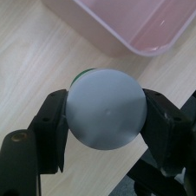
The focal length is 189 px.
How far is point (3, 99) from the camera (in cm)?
27.0
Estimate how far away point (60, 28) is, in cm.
26.5
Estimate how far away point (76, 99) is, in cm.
9.0
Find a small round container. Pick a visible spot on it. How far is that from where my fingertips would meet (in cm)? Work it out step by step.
Where the fingertips would meet: pixel (102, 104), depth: about 11.4 cm
Small round container: pixel (106, 108), depth: about 9.0 cm
Ahead = object depth - fingertip depth = 9.0 - 11.4 = -2.4 cm
Right of the fingertips: about 0.0 cm
Down from the fingertips: about 0.1 cm
Distance = sqrt(ahead^2 + right^2 + down^2) = sqrt((-2.4)^2 + 0.0^2 + 0.1^2) = 2.4 cm
